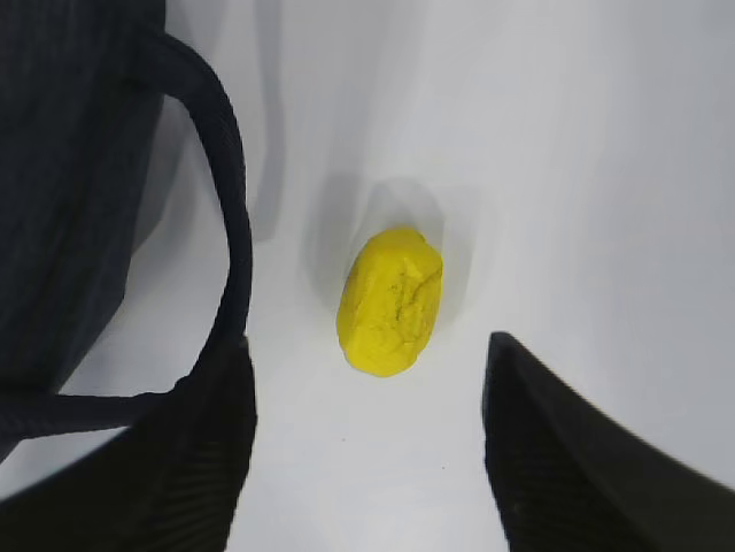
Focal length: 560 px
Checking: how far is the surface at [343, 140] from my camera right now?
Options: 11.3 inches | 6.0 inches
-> 11.3 inches
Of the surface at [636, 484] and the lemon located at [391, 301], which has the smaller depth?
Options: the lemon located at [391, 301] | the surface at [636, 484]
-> the surface at [636, 484]
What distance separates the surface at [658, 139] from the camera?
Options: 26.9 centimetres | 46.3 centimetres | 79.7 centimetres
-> 26.9 centimetres
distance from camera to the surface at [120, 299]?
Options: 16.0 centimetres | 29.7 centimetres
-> 29.7 centimetres
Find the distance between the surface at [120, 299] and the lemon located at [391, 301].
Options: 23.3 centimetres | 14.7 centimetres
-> 14.7 centimetres
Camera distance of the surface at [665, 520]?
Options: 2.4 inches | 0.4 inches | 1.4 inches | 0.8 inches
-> 2.4 inches
